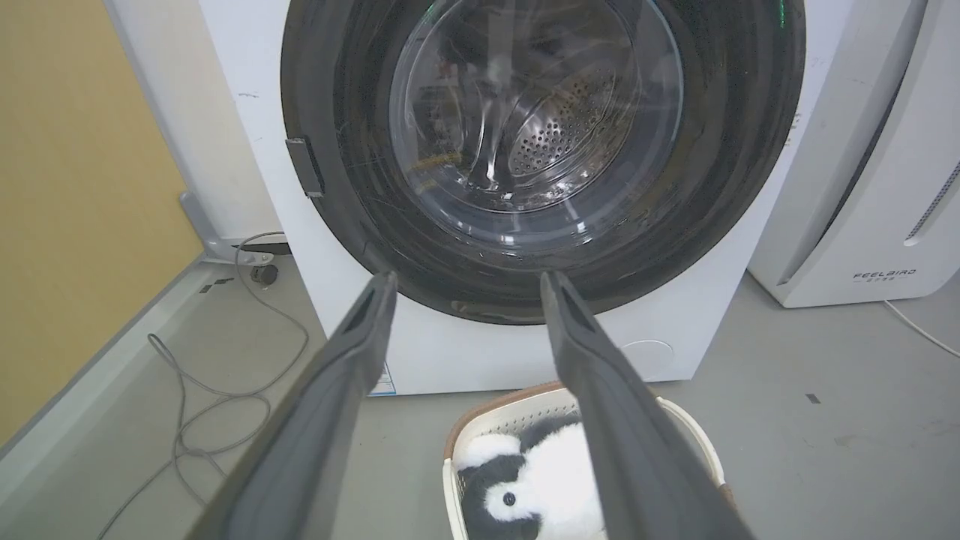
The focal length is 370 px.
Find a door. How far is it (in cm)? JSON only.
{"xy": [345, 151], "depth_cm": 37.0}
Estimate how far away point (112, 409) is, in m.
0.71
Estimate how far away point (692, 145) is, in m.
0.37
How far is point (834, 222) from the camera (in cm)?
65.4
